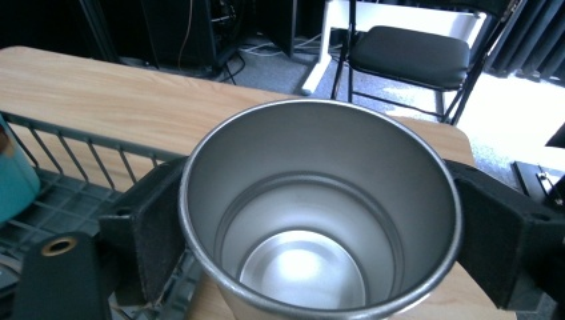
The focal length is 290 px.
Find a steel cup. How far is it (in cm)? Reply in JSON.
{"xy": [320, 214], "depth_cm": 12.8}
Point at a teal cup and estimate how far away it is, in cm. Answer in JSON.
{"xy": [15, 175], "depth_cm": 21.0}
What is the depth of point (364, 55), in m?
0.957
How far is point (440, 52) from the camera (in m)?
0.980
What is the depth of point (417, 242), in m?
0.090
